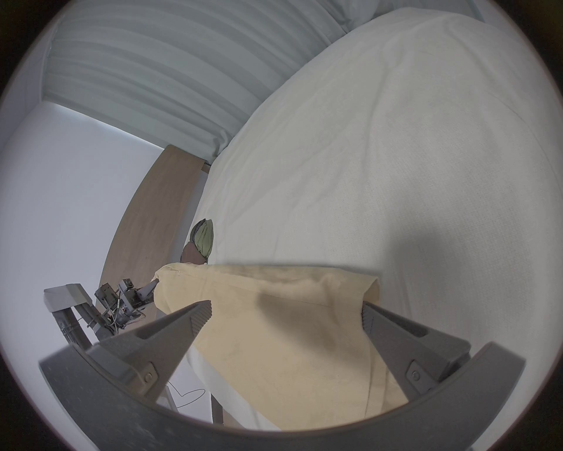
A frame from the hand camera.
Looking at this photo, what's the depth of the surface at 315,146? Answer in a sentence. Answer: It's roughly 25.8 centimetres from the lens.
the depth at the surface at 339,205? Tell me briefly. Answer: Depth: 17.9 centimetres.
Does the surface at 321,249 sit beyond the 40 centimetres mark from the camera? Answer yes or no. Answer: No.
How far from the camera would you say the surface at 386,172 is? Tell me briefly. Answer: Around 14.1 centimetres.
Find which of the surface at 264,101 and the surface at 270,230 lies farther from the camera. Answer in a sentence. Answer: The surface at 264,101 is deeper.
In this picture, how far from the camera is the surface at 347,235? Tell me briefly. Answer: Roughly 16.0 centimetres.
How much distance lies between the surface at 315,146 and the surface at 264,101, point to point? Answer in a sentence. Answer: They're about 100.5 centimetres apart.
